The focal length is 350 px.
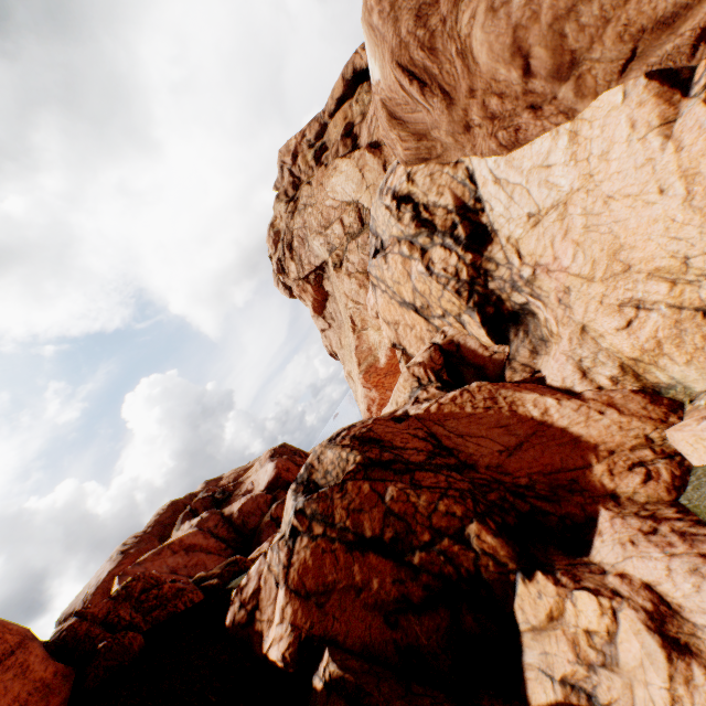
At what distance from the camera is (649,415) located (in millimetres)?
7188

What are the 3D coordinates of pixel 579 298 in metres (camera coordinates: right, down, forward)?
(5.95, -1.43, 9.26)

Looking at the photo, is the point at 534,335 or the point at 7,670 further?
the point at 534,335

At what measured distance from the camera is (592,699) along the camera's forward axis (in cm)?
446

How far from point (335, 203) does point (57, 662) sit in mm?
28798

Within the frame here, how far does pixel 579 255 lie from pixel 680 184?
8.20ft

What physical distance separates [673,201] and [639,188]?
0.87 metres

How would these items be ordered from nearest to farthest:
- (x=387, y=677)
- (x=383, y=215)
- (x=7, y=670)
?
(x=387, y=677) → (x=7, y=670) → (x=383, y=215)

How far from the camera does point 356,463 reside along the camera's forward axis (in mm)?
8742

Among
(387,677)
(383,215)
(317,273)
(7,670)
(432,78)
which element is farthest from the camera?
(317,273)

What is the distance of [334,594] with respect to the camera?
23.4 feet

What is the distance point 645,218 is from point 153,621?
15.3m

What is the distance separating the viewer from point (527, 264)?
10.8 m

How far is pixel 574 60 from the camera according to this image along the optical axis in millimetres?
8258

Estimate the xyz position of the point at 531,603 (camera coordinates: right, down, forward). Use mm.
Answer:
(2932, 4130, 5809)

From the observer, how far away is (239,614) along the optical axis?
8000 millimetres

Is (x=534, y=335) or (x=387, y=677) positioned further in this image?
(x=534, y=335)

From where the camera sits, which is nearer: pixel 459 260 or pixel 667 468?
pixel 667 468

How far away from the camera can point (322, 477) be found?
9.30 metres

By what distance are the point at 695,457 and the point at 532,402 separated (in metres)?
3.38

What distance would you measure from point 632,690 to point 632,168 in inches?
368

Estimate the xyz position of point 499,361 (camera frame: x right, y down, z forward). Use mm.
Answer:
(4966, 281, 11992)

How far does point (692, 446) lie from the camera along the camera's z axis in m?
6.09
